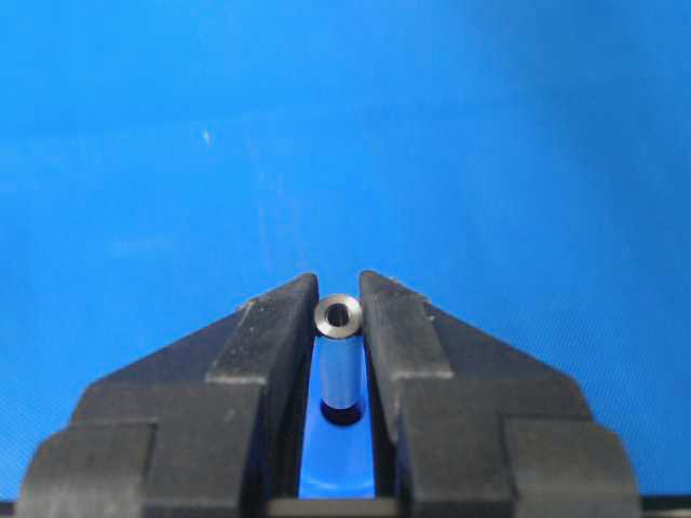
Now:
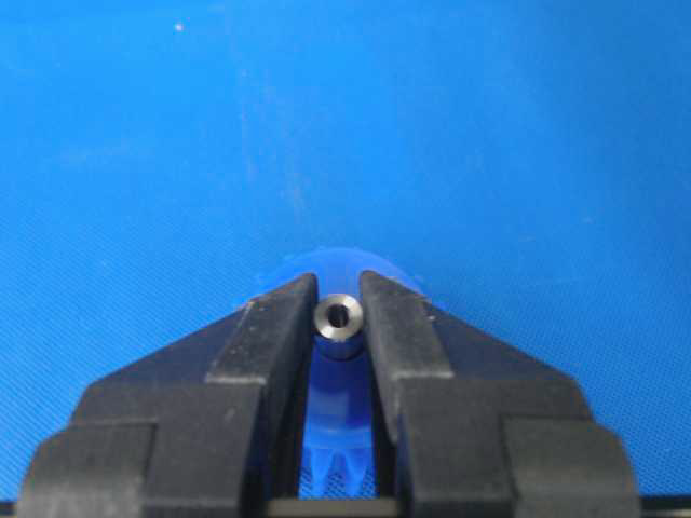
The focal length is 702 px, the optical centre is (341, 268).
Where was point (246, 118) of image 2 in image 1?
[264, 214]
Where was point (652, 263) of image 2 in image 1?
[612, 343]
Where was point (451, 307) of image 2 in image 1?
hidden
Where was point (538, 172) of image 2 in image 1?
[514, 262]
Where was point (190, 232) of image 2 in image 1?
[216, 315]
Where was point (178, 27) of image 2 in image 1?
[206, 134]
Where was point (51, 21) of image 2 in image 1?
[97, 129]
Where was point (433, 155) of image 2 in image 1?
[423, 248]
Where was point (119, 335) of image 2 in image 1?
hidden
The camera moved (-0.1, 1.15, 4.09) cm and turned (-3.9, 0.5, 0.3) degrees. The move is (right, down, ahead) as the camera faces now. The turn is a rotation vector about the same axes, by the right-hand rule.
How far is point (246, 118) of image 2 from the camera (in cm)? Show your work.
Same point in image 1: (264, 214)
Lens distortion: small
Without the rotation = (264, 214) rotated by (3.9, -0.5, -0.3) degrees = (257, 166)
Shift in y = 166 - 118 = 48 px
Pixels from centre = 166 - 268 = -102 px
Depth = (focal length * move down - pixels from centre * move ahead) / shift = (702 * 1.15 - (-102) * 4.09) / 48 = (807.3 - (-417.18)) / 48 = 1224.48 / 48 = 25.5 cm
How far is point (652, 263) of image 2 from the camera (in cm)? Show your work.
Same point in image 1: (612, 343)
Lens distortion: small
Without the rotation = (612, 343) rotated by (3.9, -0.5, -0.3) degrees = (604, 293)
Shift in x = 604 - 652 = -48 px
Pixels from centre = 604 - 341 = 263 px
Depth = (focal length * move right - pixels from centre * move ahead) / shift = (702 * (-0.1) - 263 * 4.09) / (-48) = (-70.2 - 1075.67) / (-48) = -1145.87 / (-48) = 23.9 cm
